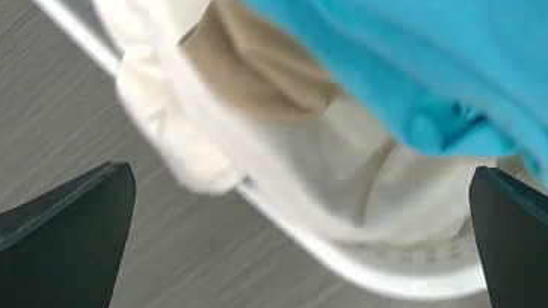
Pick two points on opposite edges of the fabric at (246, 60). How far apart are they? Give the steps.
Physical size ≈ 6.2 cm
Endpoints: (198, 24), (317, 114)
Size in pixels = √((317 - 198)² + (114 - 24)²) = 149 px
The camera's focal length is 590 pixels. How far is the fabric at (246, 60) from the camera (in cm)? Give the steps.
Depth = focal length × physical size / size in pixels = 590 × 6.2 / 149 = 24.6 cm
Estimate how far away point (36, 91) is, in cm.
42.5
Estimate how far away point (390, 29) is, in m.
0.189
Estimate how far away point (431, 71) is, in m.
0.192
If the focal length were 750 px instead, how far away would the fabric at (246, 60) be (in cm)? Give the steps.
Depth = focal length × physical size / size in pixels = 750 × 6.2 / 149 = 31.2 cm
